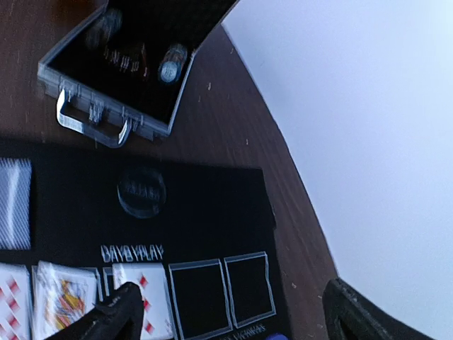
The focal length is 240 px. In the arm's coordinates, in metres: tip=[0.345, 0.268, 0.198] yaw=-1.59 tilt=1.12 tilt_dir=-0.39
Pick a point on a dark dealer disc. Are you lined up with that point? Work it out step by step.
Dark dealer disc: at (142, 193)
Where the gripper would land if lowered straight down: (130, 298)
Offset right in the picture: about -0.002 m
Offset up in the picture: about 0.125 m
Picture right, in the arm's axes = (cos(yaw), sin(yaw)) = (cos(-1.59), sin(-1.59)) = (-0.019, -1.000)
Picture up, in the arm's axes = (-sin(yaw), cos(yaw)) = (1.000, -0.019)
Move = offset right * picture right + offset up * picture up = -0.002 * (-0.019, -1.000) + 0.125 * (1.000, -0.019) = (0.125, 0.000) m
Target = tip + move = (0.345, 0.268) + (0.125, 0.000) = (0.470, 0.268) m
Distance to move = sqrt(0.125^2 + 0.000^2) = 0.125 m
Lined up (within 0.02 m)? 0.125 >= 0.02, so no
